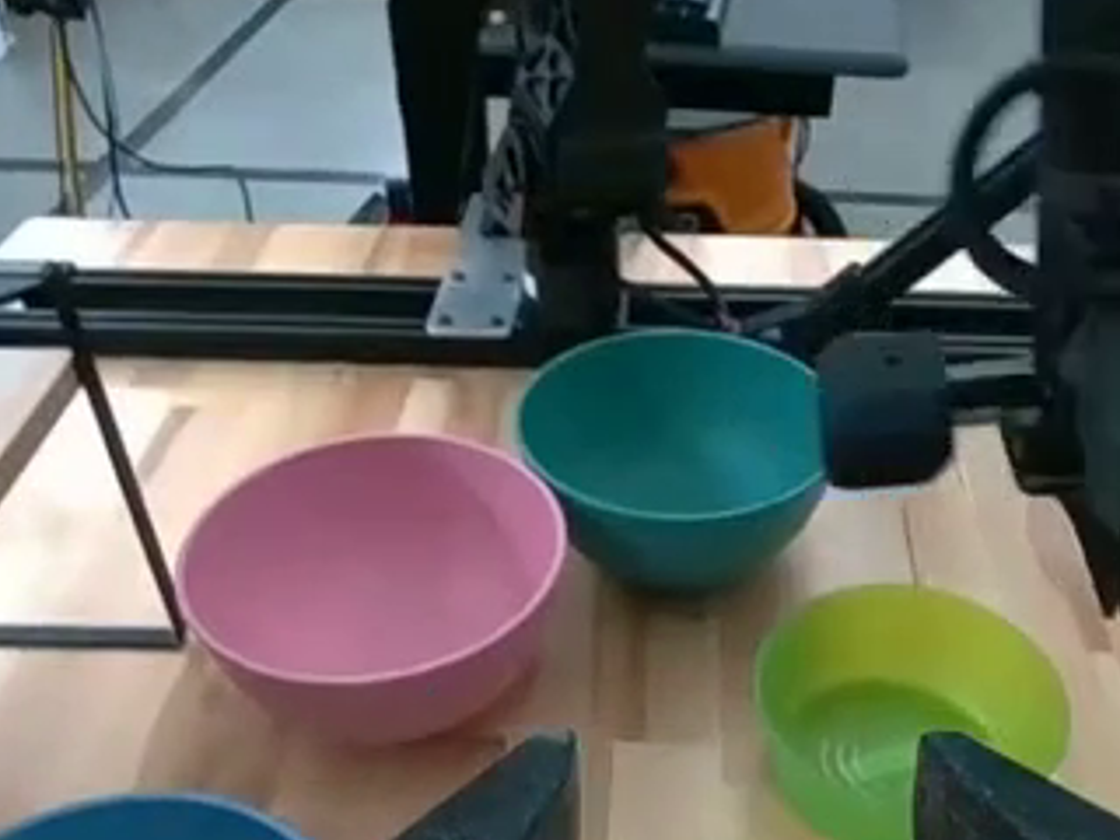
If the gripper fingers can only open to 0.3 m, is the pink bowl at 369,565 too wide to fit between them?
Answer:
Nope.
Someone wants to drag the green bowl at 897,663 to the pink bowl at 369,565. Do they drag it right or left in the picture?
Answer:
Left.
